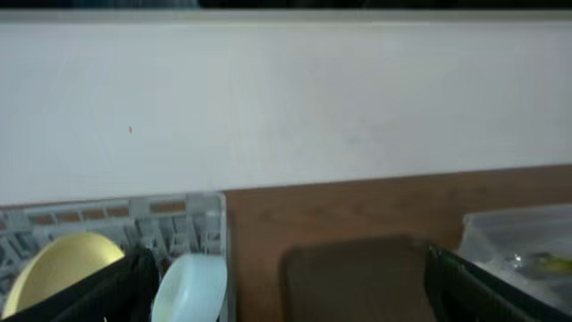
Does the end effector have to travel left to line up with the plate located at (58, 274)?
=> Yep
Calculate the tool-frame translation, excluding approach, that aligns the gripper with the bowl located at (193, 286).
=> Left: 0.111m and down: 0.209m
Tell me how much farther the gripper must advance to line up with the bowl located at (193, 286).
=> ~0.169m
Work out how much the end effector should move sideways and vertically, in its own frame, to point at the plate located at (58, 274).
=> Left: 0.253m and down: 0.179m
